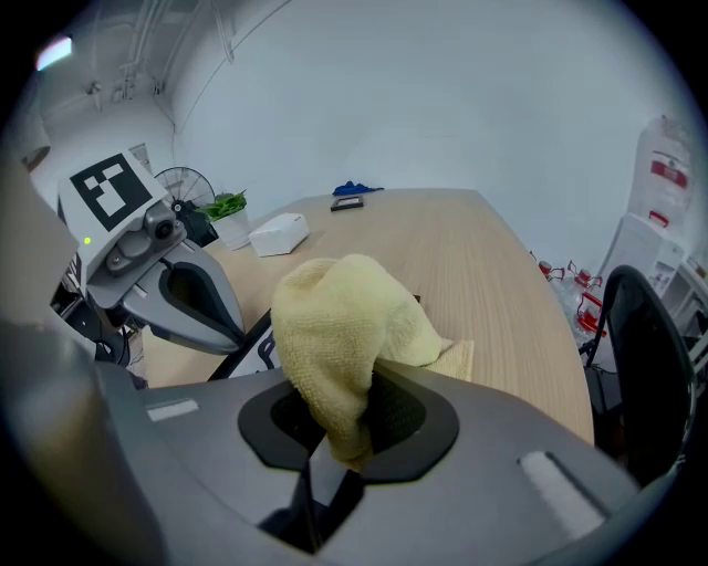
The camera sees the cloth at (337, 321) at a depth of 7.1 cm.
The surface at (356, 139) is at a depth of 68.8 cm.
When the surface at (474, 234) and the surface at (290, 282) are compared by distance to the camera, the closer is the surface at (290, 282).
The surface at (232, 186) appears at a camera distance of 124.4 cm.
